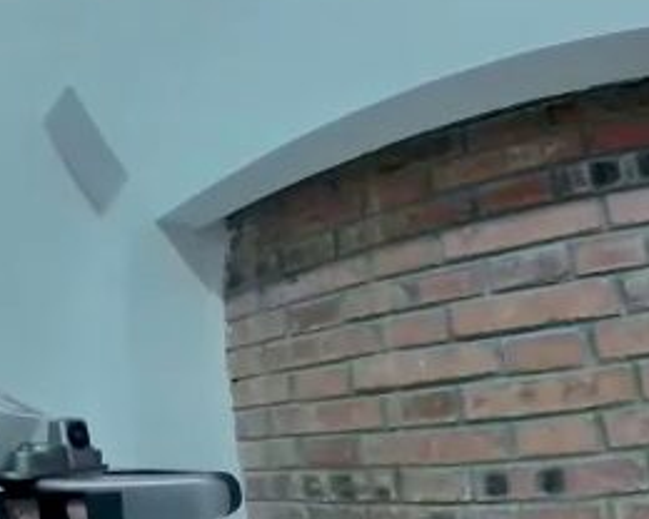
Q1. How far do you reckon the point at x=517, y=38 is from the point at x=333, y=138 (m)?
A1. 0.288 meters

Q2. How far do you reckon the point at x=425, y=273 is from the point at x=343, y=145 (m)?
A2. 0.234 meters

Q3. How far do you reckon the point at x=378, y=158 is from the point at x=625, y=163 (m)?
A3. 0.406 meters

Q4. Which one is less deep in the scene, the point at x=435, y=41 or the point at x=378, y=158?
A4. The point at x=435, y=41

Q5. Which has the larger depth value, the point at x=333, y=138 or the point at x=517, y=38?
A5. The point at x=333, y=138

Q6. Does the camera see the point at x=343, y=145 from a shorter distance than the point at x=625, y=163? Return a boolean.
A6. False

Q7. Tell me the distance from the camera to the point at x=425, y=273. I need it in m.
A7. 0.567 meters

